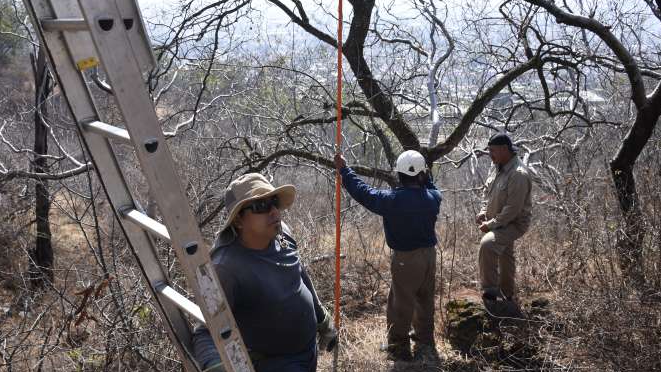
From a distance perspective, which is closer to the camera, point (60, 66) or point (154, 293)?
point (60, 66)

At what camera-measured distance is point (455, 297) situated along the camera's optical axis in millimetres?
6628

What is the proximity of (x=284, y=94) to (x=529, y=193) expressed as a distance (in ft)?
27.5

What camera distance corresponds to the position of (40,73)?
7178 millimetres

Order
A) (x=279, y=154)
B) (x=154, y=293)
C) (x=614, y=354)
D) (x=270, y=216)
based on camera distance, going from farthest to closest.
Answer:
(x=279, y=154)
(x=614, y=354)
(x=270, y=216)
(x=154, y=293)

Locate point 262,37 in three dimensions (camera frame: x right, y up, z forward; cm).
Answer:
(-91, 199, 810)

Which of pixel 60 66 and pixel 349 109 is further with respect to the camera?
pixel 349 109

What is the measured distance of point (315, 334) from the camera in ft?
10.8

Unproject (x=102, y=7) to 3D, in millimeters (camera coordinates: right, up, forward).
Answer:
(-558, 437, 1483)

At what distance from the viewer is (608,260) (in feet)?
14.9

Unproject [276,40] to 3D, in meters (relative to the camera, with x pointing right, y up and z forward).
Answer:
(-0.87, 2.33, 9.69)

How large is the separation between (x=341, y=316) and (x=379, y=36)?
10.7 feet

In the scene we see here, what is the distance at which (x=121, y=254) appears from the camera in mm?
6437

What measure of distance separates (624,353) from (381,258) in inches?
191

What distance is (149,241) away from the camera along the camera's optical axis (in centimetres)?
214

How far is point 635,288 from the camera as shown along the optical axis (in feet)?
13.4

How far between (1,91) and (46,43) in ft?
90.8

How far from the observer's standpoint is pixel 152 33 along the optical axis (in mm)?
6322

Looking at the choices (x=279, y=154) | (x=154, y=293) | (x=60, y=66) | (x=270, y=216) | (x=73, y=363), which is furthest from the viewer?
(x=279, y=154)

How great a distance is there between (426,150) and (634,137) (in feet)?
6.29

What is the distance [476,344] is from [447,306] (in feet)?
1.96

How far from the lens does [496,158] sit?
5.75 m
